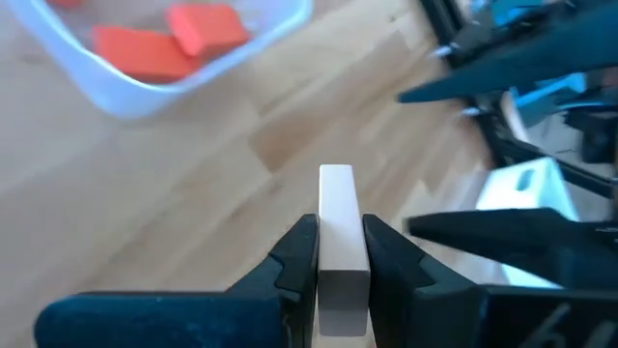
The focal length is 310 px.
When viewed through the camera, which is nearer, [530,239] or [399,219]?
[530,239]

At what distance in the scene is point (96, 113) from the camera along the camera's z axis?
0.191 meters

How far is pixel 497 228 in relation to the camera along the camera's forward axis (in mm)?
145

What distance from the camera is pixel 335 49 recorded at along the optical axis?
0.332 metres

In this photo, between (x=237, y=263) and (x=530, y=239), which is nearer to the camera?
(x=530, y=239)

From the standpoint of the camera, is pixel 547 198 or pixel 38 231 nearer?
pixel 38 231

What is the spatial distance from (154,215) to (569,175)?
1.964ft

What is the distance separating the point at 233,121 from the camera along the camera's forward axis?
24.7cm

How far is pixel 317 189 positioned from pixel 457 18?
0.400m

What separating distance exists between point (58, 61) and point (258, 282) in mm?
205

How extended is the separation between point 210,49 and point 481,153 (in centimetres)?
46.0

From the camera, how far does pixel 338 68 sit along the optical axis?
1.086 ft

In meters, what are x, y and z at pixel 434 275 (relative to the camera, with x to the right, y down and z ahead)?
(0.026, 0.021, 0.066)

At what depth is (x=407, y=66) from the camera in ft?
1.361

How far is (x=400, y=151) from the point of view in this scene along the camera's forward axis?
1.234ft

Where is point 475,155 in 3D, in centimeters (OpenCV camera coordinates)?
(26.3, -3.5, 49.8)

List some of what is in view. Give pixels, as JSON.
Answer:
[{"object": "pale wood bar", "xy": [340, 245]}]

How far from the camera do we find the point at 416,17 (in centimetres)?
44.8
